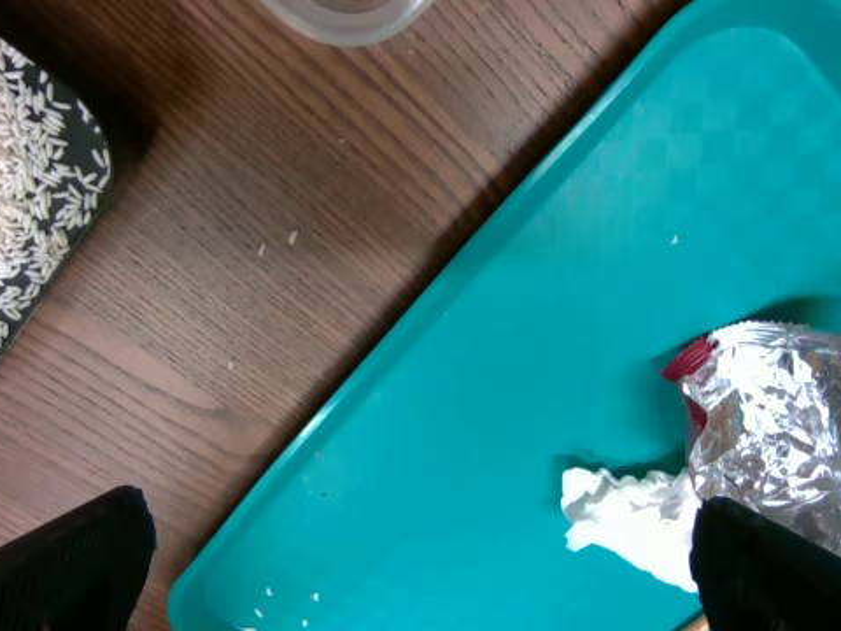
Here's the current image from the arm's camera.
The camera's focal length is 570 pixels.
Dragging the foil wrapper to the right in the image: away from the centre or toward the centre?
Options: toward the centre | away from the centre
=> away from the centre
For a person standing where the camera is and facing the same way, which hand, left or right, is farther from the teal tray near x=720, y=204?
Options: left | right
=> left
